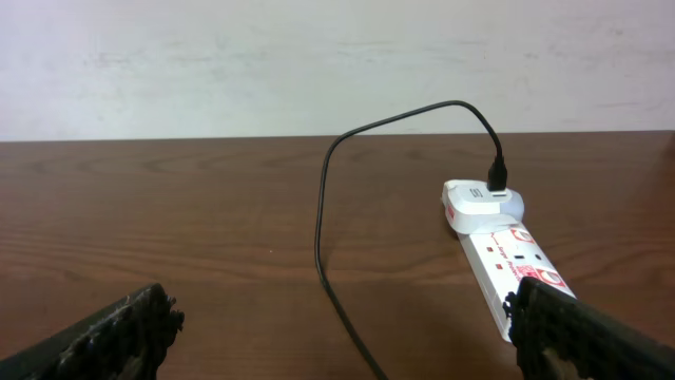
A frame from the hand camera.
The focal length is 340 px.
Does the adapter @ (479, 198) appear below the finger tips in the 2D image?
No.

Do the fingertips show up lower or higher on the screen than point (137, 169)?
Lower.

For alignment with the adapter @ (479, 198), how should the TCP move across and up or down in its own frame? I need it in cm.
Right 13.8 centimetres and down 7.4 centimetres.

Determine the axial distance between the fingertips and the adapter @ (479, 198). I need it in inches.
8.8 inches.

